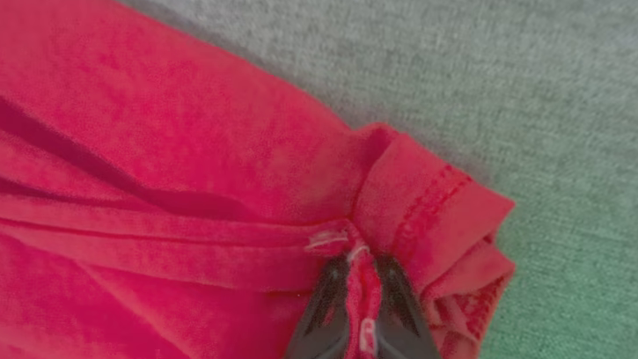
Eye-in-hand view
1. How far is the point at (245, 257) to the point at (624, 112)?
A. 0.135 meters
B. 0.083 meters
B
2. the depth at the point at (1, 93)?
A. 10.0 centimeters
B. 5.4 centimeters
A
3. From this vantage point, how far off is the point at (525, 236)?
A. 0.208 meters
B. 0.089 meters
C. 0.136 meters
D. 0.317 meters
B
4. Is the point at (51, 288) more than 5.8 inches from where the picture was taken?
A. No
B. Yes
A
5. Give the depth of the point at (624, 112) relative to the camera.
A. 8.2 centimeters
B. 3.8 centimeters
A
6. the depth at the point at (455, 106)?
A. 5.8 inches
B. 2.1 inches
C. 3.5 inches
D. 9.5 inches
C
